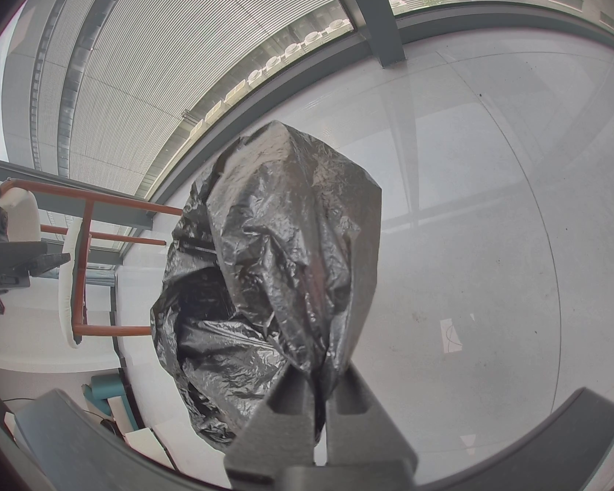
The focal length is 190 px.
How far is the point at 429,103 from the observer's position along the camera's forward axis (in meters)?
0.278

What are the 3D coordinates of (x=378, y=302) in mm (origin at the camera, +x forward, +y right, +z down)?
(306, 121, 99)

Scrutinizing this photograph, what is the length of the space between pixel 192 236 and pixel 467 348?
39.8 centimetres

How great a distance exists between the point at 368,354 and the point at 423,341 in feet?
0.321

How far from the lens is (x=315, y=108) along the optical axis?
0.432 m

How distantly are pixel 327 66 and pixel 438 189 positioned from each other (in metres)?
0.448

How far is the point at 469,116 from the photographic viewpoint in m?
0.234

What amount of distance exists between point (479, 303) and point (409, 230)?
0.539 ft

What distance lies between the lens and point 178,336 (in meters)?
0.134

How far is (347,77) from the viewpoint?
0.391m

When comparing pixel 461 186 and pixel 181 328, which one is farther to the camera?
pixel 461 186

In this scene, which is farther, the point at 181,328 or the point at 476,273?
the point at 476,273

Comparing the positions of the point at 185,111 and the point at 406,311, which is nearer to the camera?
the point at 406,311

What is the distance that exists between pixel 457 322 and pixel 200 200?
36.7 cm

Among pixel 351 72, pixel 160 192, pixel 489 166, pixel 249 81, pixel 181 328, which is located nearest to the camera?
pixel 181 328

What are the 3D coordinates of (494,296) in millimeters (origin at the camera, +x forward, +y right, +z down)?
(204, 281, 79)

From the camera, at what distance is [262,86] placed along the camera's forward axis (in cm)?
50.3

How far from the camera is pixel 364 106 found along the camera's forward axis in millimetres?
357

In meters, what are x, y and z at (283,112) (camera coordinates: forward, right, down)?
(0.496, -0.075, -0.390)

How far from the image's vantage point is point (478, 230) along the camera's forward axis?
22.7 cm

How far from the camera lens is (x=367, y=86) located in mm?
357

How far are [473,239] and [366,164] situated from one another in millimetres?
236

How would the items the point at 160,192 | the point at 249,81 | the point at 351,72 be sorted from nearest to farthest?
1. the point at 351,72
2. the point at 249,81
3. the point at 160,192
